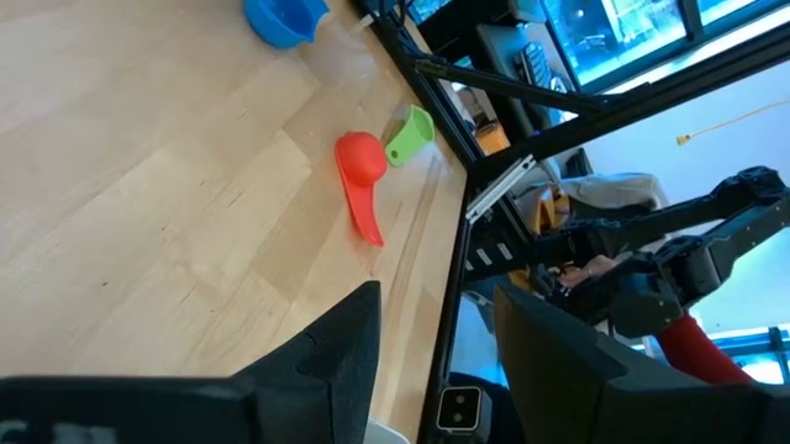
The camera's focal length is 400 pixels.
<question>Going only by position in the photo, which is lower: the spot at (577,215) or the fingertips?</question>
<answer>the fingertips</answer>
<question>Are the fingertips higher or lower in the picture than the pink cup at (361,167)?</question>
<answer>lower</answer>
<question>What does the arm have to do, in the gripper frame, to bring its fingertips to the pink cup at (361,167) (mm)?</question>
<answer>left by 51 millimetres, down by 30 millimetres, forward by 323 millimetres</answer>
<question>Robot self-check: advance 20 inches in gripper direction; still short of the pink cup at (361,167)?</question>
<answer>no</answer>
